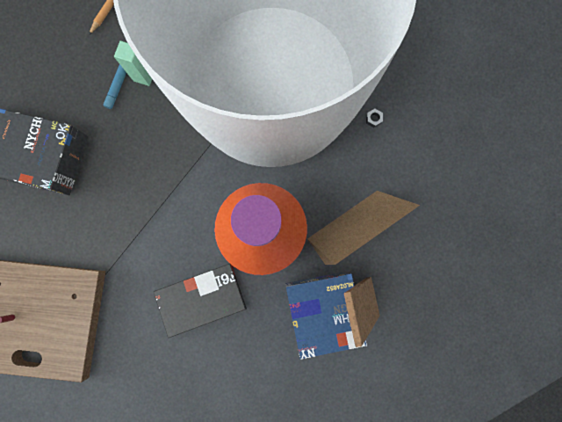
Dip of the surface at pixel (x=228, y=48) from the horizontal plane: 0°
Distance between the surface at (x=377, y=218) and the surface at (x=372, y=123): 11.6 centimeters
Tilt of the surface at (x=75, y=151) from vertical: 0°
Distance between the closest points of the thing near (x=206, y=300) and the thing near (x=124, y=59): 21.1 centimeters
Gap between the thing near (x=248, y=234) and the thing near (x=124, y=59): 17.7 centimeters
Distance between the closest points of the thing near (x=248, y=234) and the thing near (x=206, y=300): 1.1 centimeters
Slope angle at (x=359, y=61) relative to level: 83°
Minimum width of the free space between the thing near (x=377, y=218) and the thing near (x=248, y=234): 0.8 centimeters
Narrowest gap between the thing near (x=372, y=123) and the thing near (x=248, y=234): 13.0 centimeters
